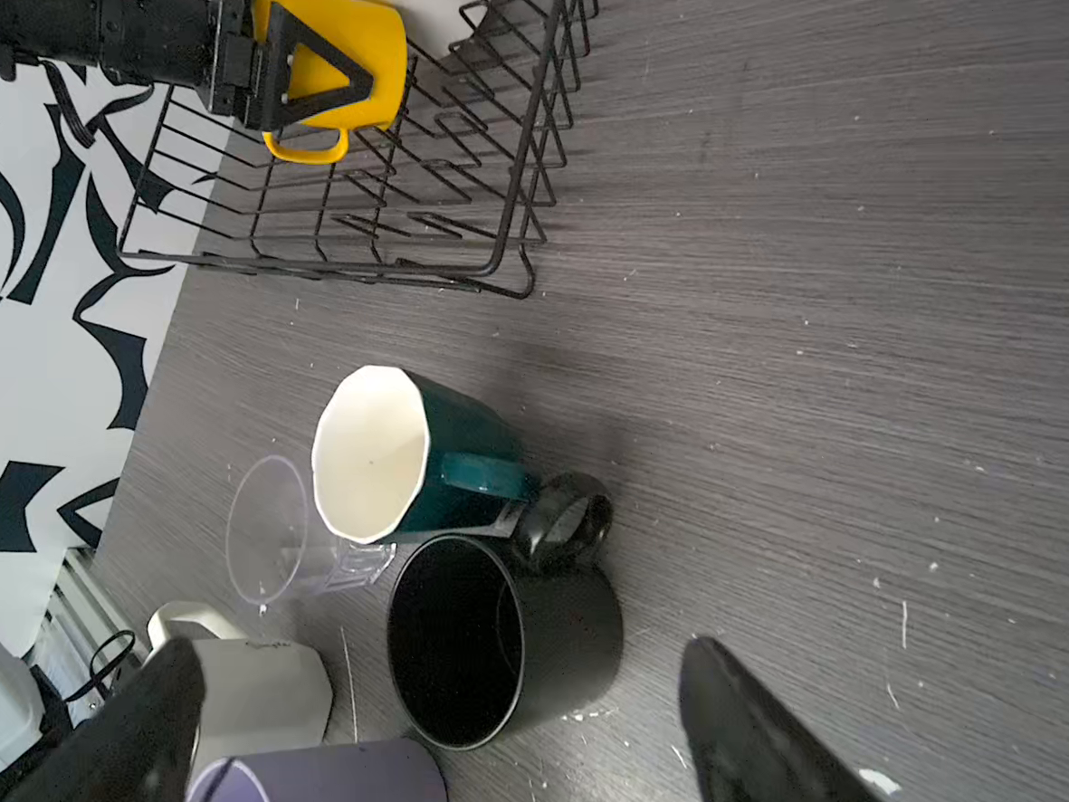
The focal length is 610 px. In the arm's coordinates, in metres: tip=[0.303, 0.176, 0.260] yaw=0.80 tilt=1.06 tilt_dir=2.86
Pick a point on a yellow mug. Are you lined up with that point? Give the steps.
Yellow mug: pixel (357, 24)
Spot straight below the gripper: (812, 628)
Error right in the picture ≈ -0.168 m
Error up in the picture ≈ 0.329 m
Picture right, in the arm's axes = (cos(yaw), sin(yaw)) = (cos(0.80), sin(0.80)) = (0.697, 0.717)
Picture up, in the arm's axes = (-sin(yaw), cos(yaw)) = (-0.717, 0.697)
Move = error right × picture right + error up × picture up = -0.168 × (0.697, 0.717) + 0.329 × (-0.717, 0.697) = (-0.353, 0.109) m
Target = tip + move = (0.303, 0.176) + (-0.353, 0.109) = (-0.050, 0.285) m
Length of the move = √((-0.353)² + 0.109²) = 0.369 m
Lined up (within 0.02 m)? 0.369 ≥ 0.02, so no
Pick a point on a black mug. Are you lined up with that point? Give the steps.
Black mug: pixel (460, 632)
Spot straight below the gripper: (812, 628)
Error right in the picture ≈ -0.159 m
Error up in the picture ≈ -0.005 m
Picture right, in the arm's axes = (cos(yaw), sin(yaw)) = (cos(0.80), sin(0.80)) = (0.697, 0.717)
Picture up, in the arm's axes = (-sin(yaw), cos(yaw)) = (-0.717, 0.697)
Move = error right × picture right + error up × picture up = -0.159 × (0.697, 0.717) + (-0.005) × (-0.717, 0.697) = (-0.107, -0.117) m
Target = tip + move = (0.303, 0.176) + (-0.107, -0.117) = (0.196, 0.059) m
Length of the move = √((-0.107)² + (-0.117)²) = 0.159 m
Lined up (within 0.02 m)? 0.159 ≥ 0.02, so no
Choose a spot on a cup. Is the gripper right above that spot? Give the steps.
Cup: pixel (448, 488)
Spot straight below the gripper: (812, 628)
Error right in the picture ≈ -0.129 m
Error up in the picture ≈ 0.056 m
Picture right, in the arm's axes = (cos(yaw), sin(yaw)) = (cos(0.80), sin(0.80)) = (0.697, 0.717)
Picture up, in the arm's axes = (-sin(yaw), cos(yaw)) = (-0.717, 0.697)
Move = error right × picture right + error up × picture up = -0.129 × (0.697, 0.717) + 0.056 × (-0.717, 0.697) = (-0.130, -0.053) m
Target = tip + move = (0.303, 0.176) + (-0.130, -0.053) = (0.173, 0.123) m
Length of the move = √((-0.130)² + (-0.053)²) = 0.140 m
Lined up (within 0.02 m)? 0.140 ≥ 0.02, so no
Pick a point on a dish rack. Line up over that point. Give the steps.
Dish rack: pixel (436, 197)
Spot straight below the gripper: (812, 628)
Error right in the picture ≈ -0.209 m
Error up in the picture ≈ 0.287 m
Picture right, in the arm's axes = (cos(yaw), sin(yaw)) = (cos(0.80), sin(0.80)) = (0.697, 0.717)
Picture up, in the arm's axes = (-sin(yaw), cos(yaw)) = (-0.717, 0.697)
Move = error right × picture right + error up × picture up = -0.209 × (0.697, 0.717) + 0.287 × (-0.717, 0.697) = (-0.351, 0.050) m
Target = tip + move = (0.303, 0.176) + (-0.351, 0.050) = (-0.048, 0.226) m
Length of the move = √((-0.351)² + 0.050²) = 0.355 m
Lined up before moving (within 0.02 m)? 0.355 ≥ 0.02, so no
